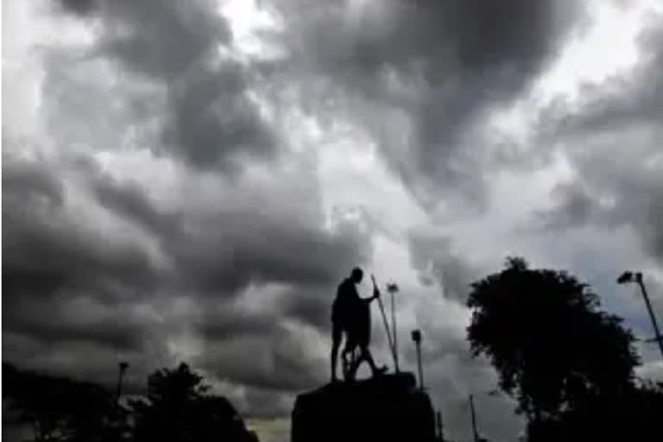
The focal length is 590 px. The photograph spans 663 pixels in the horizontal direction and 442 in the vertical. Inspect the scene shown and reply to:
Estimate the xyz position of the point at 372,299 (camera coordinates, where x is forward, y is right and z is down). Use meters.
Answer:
(11.20, 0.78, 1.49)

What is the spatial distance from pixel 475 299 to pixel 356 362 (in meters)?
26.0

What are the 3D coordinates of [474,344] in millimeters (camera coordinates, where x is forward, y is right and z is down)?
(35531, 8666, 7462)

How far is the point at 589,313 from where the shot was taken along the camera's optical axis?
33375mm

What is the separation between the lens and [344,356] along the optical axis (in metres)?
11.2

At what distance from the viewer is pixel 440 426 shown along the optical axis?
46625 millimetres

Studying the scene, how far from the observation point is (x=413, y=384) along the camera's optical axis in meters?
10.6

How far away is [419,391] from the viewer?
1043 centimetres

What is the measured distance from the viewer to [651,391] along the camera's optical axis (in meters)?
27.9

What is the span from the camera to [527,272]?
3497 cm

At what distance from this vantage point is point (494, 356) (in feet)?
114

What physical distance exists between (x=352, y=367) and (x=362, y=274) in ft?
5.81

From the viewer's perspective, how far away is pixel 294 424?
432 inches

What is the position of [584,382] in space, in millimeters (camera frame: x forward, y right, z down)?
(33094, 14266, 9145)

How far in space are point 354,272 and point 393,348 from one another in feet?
6.52
